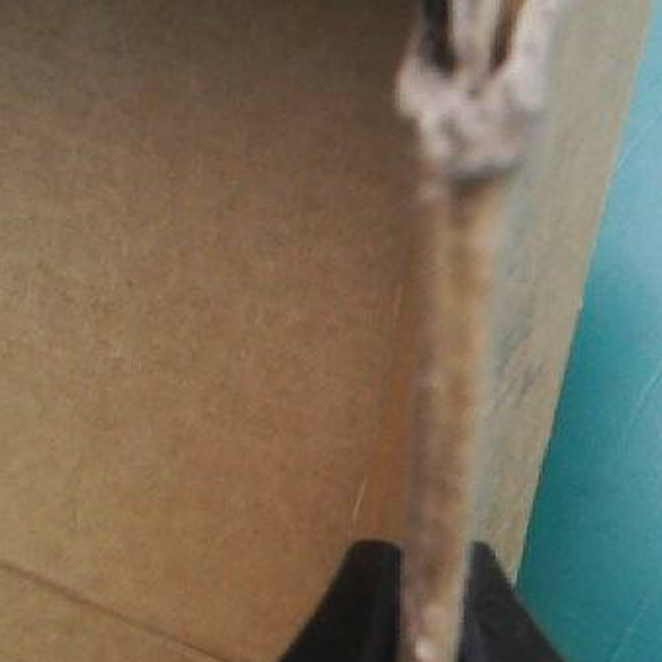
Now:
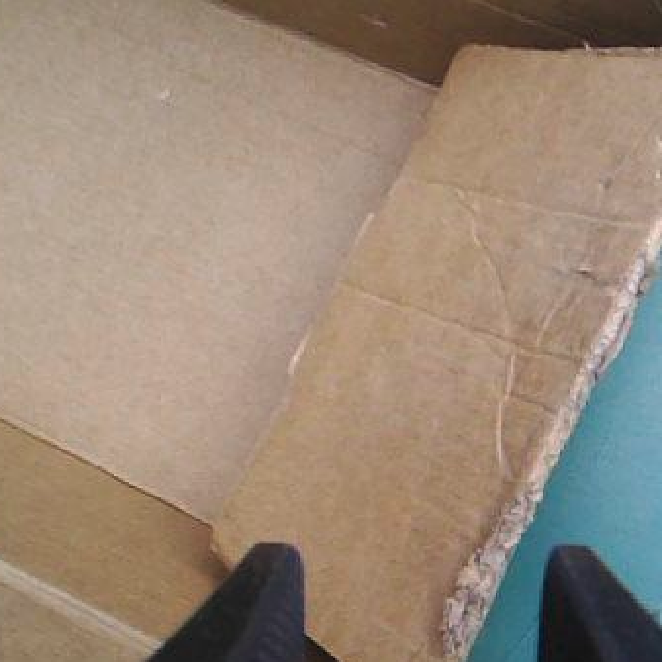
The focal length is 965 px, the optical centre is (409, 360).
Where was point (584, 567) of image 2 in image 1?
on the gripper
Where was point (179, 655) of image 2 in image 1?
on the gripper
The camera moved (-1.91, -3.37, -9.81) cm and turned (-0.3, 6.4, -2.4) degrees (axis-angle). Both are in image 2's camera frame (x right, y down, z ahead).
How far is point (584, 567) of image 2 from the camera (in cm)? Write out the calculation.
In image 1: it moves with the camera, so can't triangulate
Estimated depth ≈ 11.1 cm
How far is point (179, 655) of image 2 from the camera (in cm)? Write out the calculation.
In image 1: it moves with the camera, so can't triangulate
Estimated depth ≈ 9.0 cm
